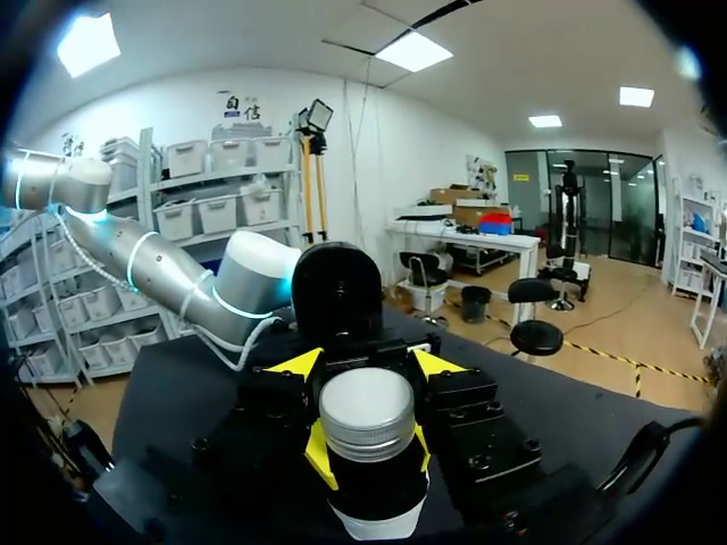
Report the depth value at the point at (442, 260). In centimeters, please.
That's 286.3 centimeters.
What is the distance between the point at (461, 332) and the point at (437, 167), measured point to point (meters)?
Best guess: 2.465 meters.
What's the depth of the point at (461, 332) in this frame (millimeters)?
About 1825 millimeters.
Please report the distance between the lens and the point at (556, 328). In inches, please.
Looks like 39.0 inches.
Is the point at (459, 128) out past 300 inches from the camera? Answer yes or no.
no
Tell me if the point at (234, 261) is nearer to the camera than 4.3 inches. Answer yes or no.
no
